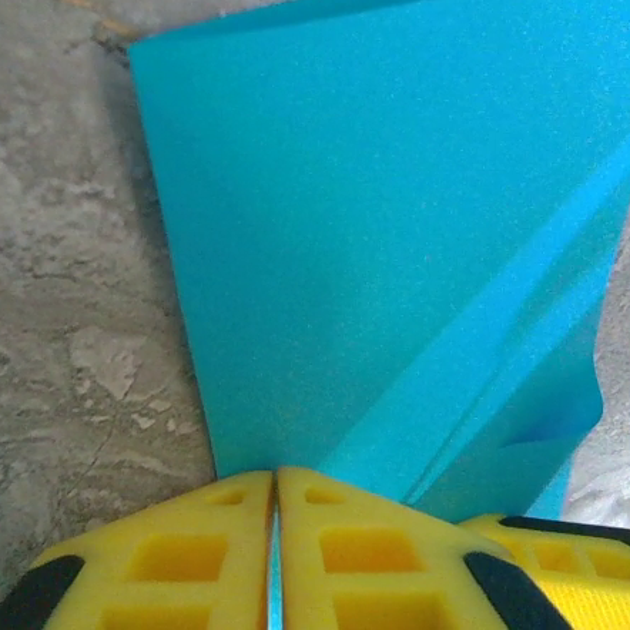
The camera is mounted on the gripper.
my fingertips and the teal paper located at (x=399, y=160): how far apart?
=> roughly 5.8 cm
